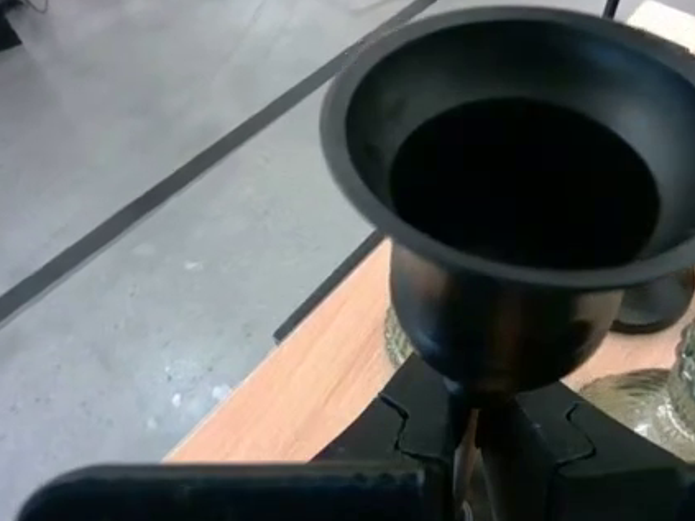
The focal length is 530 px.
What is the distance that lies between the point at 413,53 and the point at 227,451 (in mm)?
188

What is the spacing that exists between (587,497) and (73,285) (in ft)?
5.251

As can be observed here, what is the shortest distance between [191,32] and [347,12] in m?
0.592

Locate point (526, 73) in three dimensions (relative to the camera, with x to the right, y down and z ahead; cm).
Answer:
(2.6, -2.7, 7.4)

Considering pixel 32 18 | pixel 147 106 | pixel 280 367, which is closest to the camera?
pixel 280 367

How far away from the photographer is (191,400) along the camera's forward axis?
1.258m

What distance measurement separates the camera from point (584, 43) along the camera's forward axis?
70mm

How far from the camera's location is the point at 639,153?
7.0 cm

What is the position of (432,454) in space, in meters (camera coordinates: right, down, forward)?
(0.010, 0.022, 0.060)

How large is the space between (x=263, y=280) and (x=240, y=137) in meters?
0.557

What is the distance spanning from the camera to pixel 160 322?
1.383 m

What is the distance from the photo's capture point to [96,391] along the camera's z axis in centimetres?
129.5

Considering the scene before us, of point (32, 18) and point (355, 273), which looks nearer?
point (355, 273)

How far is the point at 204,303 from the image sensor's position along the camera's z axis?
140.4 centimetres

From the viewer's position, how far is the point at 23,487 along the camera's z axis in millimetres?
1186

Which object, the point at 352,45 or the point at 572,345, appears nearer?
the point at 572,345

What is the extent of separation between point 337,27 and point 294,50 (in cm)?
20.3

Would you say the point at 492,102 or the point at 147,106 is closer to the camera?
the point at 492,102

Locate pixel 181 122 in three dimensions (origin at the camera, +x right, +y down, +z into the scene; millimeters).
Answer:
(-529, -448, 1805)

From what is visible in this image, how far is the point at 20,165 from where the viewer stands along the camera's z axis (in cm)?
174.3

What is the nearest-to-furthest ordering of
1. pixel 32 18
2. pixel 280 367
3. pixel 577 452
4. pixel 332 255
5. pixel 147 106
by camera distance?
pixel 577 452 < pixel 280 367 < pixel 332 255 < pixel 147 106 < pixel 32 18

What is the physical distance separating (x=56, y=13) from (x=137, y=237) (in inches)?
48.29

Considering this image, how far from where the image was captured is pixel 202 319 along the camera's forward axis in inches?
54.18
